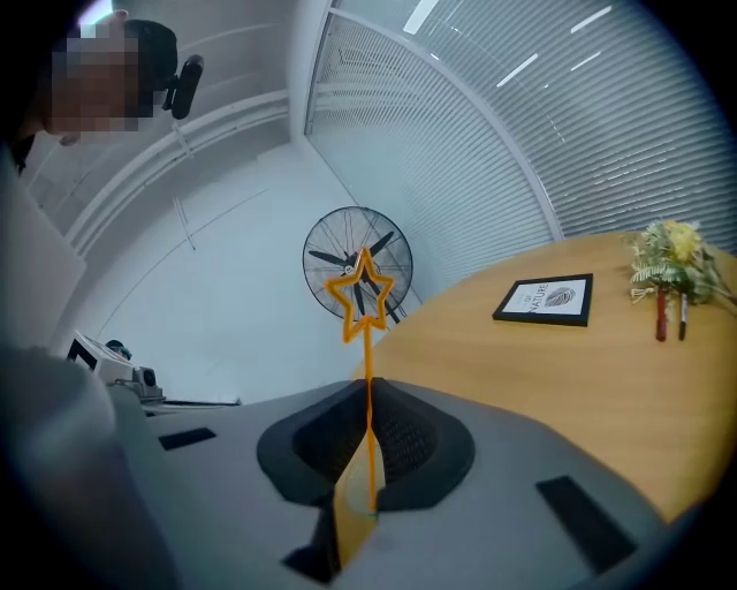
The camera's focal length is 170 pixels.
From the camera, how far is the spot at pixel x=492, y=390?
Somewhere near 22.0 cm.

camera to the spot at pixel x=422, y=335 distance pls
About 50.4 cm from the camera.

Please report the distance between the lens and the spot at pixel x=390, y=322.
Roughly 142.4 cm from the viewpoint.

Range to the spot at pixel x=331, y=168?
Close to 131.0 cm.

